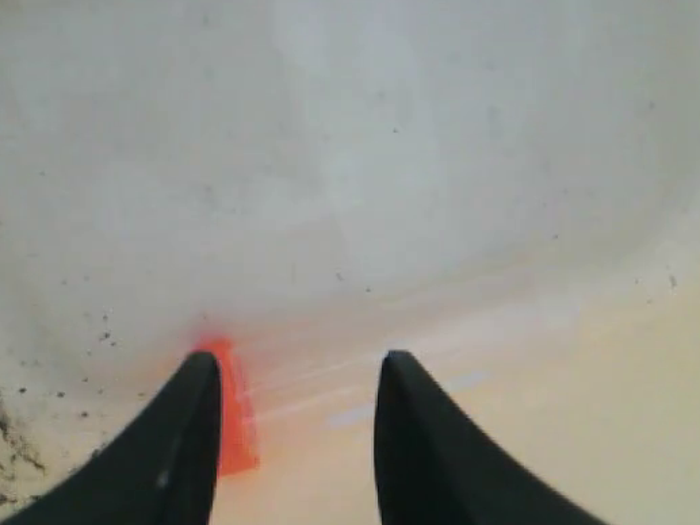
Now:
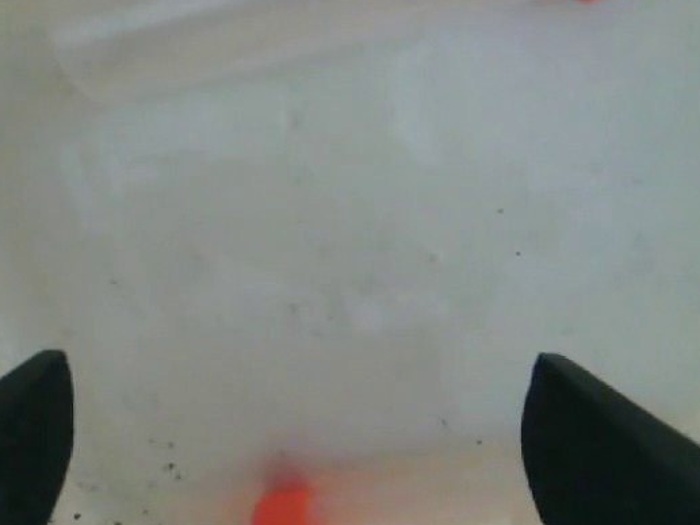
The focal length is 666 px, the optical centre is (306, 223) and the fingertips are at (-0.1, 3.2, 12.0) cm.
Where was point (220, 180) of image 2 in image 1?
[131, 78]
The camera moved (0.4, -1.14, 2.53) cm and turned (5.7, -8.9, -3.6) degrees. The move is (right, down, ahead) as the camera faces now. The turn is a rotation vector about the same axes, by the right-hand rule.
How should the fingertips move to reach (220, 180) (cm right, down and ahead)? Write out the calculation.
Same point in image 1: (131, 78)
Lens distortion: small
Corrected for the turn = (131, 78) rotated by (-5.7, 8.9, 3.6) degrees = (247, 142)
Disparity in y = 142 - 180 = -38 px
Pixels from centre = 142 - 223 = -81 px
Depth = (focal length * move down - pixels from centre * move ahead) / disparity = (666 * (-1.14) - (-81) * 2.53) / (-38) = (-759.24 - (-204.93)) / (-38) = -554.31 / (-38) = 14.6 cm
Right of the camera = (x - centre x) * depth / focal length = (220 - 306) * 14.6 / 666 = -1.9 cm
Down from the camera = (y - centre y) * depth / focal length = (180 - 223) * 14.6 / 666 = -0.9 cm
From the fingertips = (right, down, depth) - fingertips = (-1.9, -0.9, 14.6) - (-0.1, 3.2, 12.0) = (-1.8, -4.1, 2.6) cm
Between the fingers? no
